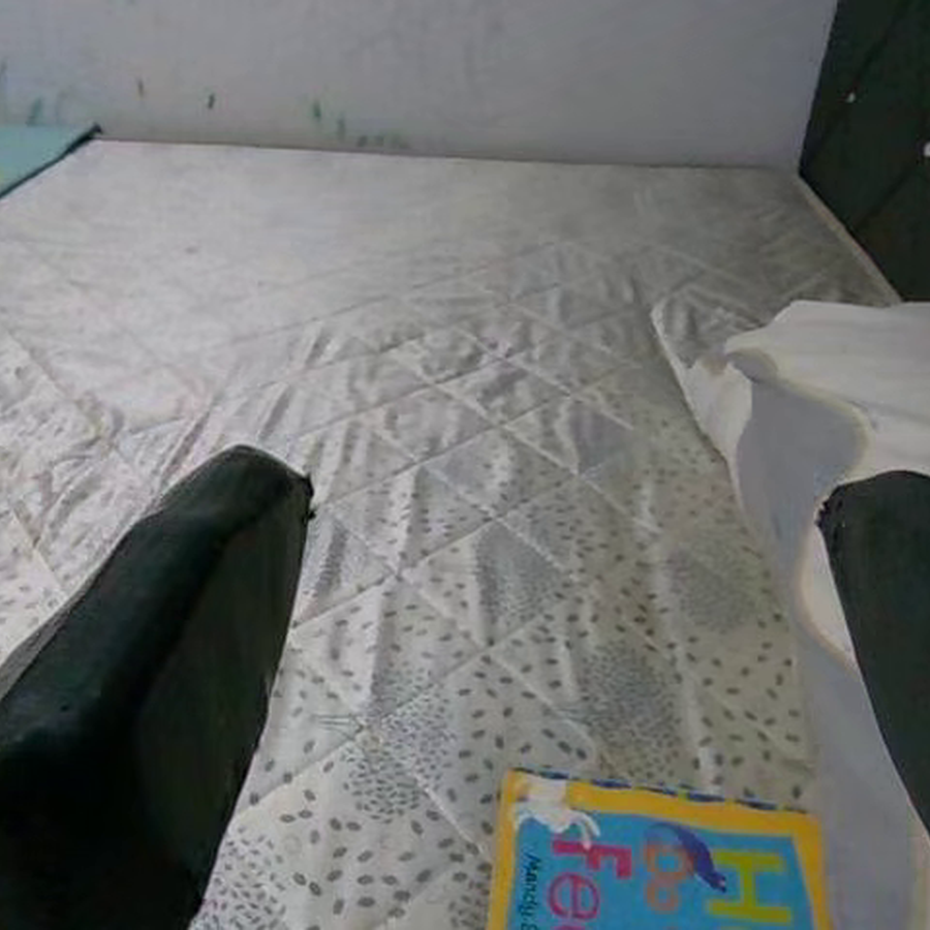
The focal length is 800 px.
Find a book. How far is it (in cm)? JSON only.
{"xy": [591, 853], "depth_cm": 42.7}
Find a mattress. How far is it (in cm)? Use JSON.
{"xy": [535, 586], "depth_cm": 58.5}
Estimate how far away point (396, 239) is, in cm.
107.3
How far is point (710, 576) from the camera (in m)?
0.604
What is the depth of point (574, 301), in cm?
95.0
